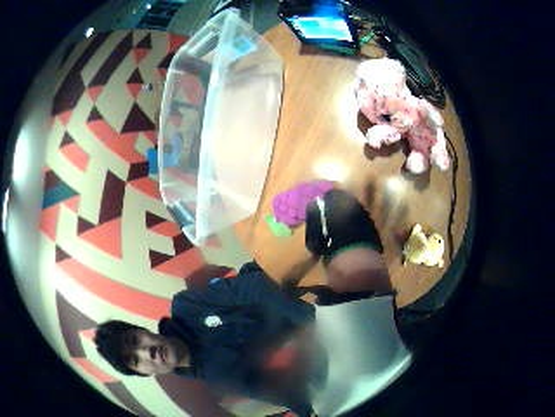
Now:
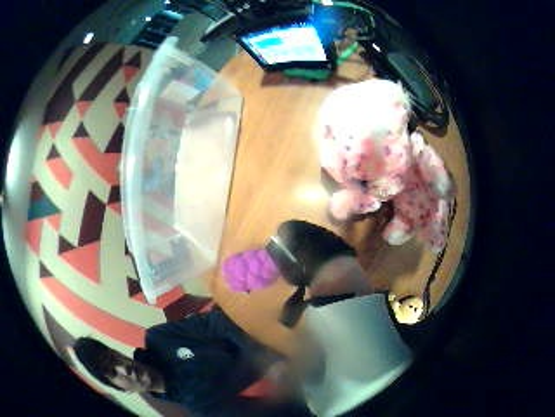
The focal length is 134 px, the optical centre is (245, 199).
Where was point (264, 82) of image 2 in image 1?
[302, 51]
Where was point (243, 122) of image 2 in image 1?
[286, 81]
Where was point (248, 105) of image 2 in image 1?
[289, 68]
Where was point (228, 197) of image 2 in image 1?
[273, 144]
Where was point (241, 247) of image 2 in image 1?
[288, 186]
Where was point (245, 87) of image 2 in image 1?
[285, 54]
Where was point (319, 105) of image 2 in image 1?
[350, 71]
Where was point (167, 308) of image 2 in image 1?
[189, 277]
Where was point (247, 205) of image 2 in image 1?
[292, 149]
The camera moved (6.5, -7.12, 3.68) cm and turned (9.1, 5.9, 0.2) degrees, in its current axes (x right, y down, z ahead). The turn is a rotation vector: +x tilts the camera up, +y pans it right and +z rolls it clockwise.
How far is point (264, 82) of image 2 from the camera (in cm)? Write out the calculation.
Match in image 1: (302, 51)
Lens distortion: too large to triangulate
Depth by eye ~ 19.9 cm
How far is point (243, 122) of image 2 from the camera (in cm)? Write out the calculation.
Match in image 1: (286, 81)
Lens distortion: too large to triangulate
Depth by eye ~ 23.6 cm
